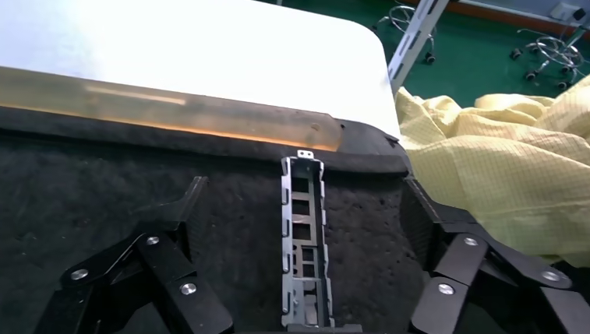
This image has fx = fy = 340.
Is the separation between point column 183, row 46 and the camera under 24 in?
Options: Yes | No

Yes

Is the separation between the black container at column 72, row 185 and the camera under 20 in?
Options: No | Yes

Yes

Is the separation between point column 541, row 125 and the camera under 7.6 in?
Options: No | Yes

No

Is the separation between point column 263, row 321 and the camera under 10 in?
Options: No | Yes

Yes

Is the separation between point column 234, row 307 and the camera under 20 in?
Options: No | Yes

Yes

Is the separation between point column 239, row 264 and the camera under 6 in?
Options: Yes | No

No

